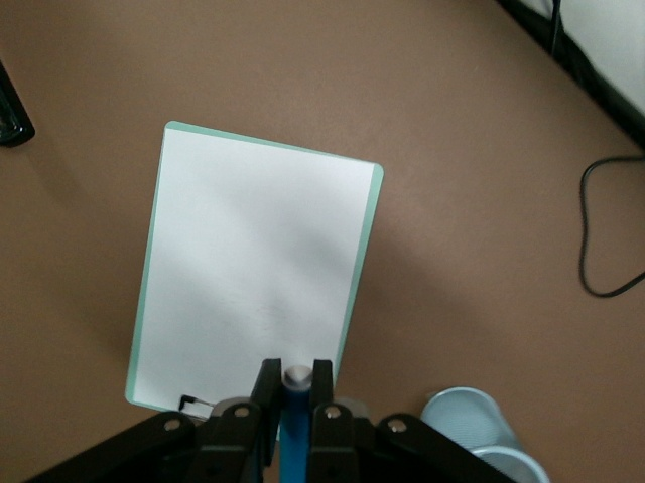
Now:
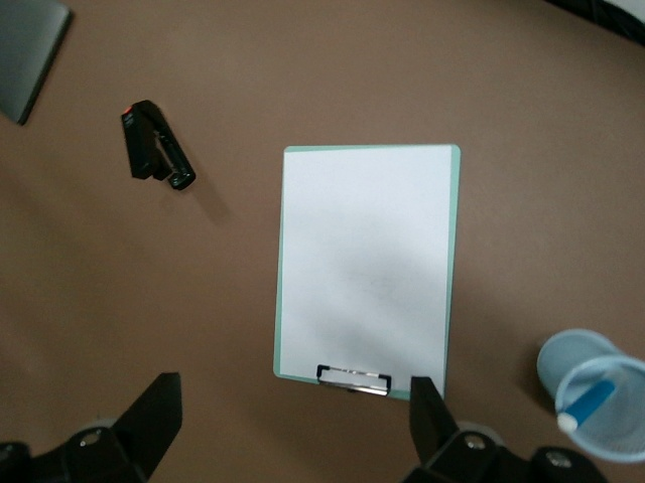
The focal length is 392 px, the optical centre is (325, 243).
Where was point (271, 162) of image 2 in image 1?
[146, 136]
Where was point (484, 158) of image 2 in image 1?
[408, 187]
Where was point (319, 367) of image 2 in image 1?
[183, 398]
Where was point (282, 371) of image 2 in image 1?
[137, 398]
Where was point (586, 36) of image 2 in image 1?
[540, 70]
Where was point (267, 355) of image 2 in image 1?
[119, 377]
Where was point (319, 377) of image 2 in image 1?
[181, 410]
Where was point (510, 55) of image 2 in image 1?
[459, 70]
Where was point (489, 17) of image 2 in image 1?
[445, 15]
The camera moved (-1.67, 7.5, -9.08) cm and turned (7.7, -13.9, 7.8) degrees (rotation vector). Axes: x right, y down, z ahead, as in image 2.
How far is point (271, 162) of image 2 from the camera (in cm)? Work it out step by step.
Match in image 1: (146, 136)
Lens distortion: small
Corrected for the turn = (146, 136) rotated by (-7.7, 13.9, -7.8) degrees = (246, 213)
Parallax in y = 213 − 162 = 51 px
Pixels from centre = 213 − 243 = -30 px
Depth = (focal length × move down − pixels from centre × move ahead) ÷ parallax = (392 × 7.5 − (-30) × (-9.08)) ÷ 51 = (2940 − 272.4) ÷ 51 = 2667.6 ÷ 51 = 52.3 cm
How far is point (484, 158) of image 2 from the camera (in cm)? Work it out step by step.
Match in image 1: (408, 187)
Lens distortion: small
Corrected for the turn = (408, 187) rotated by (-7.7, 13.9, -7.8) degrees = (507, 219)
Parallax in y = 219 − 158 = 61 px
Pixels from centre = 219 − 243 = -24 px
Depth = (focal length × move down − pixels from centre × move ahead) ÷ parallax = (392 × 7.5 − (-24) × (-9.08)) ÷ 61 = (2940 − 217.92) ÷ 61 = 2722.08 ÷ 61 = 44.6 cm
